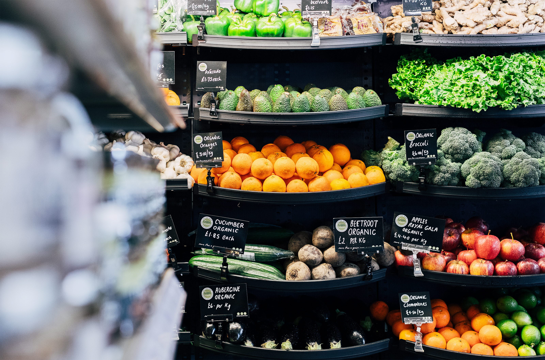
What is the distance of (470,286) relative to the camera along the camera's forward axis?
212 centimetres

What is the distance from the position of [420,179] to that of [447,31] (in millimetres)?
943

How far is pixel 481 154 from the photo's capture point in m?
2.14

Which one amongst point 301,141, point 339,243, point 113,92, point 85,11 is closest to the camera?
point 85,11

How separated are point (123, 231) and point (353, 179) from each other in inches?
72.7

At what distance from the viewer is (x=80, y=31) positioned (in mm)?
261

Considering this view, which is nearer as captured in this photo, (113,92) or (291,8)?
(113,92)

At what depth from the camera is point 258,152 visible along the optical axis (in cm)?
220

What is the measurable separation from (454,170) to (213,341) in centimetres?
167

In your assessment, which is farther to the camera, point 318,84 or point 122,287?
point 318,84

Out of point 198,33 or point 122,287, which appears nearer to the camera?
point 122,287

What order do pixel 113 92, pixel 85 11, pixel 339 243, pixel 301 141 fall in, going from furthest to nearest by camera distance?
pixel 301 141 > pixel 339 243 > pixel 113 92 > pixel 85 11

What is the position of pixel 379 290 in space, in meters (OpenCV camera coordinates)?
(0.73, 0.75, 2.52)

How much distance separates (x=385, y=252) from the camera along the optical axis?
2.22m

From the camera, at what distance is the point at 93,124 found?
48 centimetres

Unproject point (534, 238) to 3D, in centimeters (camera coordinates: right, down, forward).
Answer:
(172, 39, 244)

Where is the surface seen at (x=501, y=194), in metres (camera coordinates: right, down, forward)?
(1.30, 0.08, 2.10)

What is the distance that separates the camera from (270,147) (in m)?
2.25

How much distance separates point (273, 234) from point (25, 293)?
2.10m

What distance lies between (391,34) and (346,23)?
280mm

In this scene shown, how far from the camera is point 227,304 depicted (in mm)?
2059

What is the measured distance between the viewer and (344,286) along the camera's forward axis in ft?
6.82

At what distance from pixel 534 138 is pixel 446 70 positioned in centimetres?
74
